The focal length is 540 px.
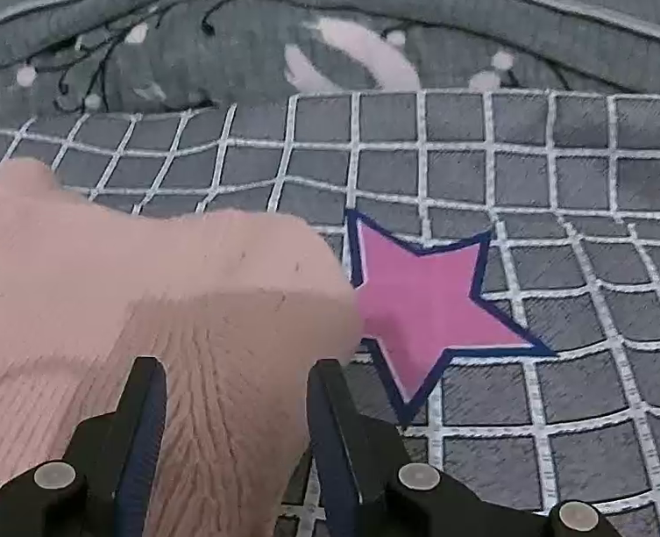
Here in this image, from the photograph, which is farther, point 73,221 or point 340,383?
point 73,221

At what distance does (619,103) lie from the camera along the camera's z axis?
0.960 ft

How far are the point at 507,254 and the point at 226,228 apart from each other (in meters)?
0.150

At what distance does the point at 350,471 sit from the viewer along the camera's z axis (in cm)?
8.4

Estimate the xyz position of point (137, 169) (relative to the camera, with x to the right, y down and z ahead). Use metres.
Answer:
(-0.129, -0.067, 0.344)

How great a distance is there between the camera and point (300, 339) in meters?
0.168

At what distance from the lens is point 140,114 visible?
382 mm

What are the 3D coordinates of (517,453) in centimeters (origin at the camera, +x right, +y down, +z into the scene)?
(7.2, 6.9, 18.7)

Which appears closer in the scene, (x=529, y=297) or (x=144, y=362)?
(x=144, y=362)

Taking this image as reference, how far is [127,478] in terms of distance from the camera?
79 mm

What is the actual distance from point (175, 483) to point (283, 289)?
8.6cm

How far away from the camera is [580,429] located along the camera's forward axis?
0.191m

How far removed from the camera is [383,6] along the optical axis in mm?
344

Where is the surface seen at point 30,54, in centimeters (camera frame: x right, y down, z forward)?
(-24.5, -17.8, 37.4)

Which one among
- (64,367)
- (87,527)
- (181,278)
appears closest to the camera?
(87,527)

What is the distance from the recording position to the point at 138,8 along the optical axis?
0.374 m

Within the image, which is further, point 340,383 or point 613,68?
point 613,68

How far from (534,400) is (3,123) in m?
0.407

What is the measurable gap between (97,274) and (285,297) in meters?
0.076

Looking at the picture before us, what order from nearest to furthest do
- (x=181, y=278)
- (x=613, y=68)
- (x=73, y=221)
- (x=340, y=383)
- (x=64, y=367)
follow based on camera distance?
1. (x=340, y=383)
2. (x=64, y=367)
3. (x=181, y=278)
4. (x=73, y=221)
5. (x=613, y=68)

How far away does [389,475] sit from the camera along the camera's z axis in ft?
0.274

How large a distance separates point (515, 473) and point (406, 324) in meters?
0.089

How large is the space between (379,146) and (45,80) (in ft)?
0.905
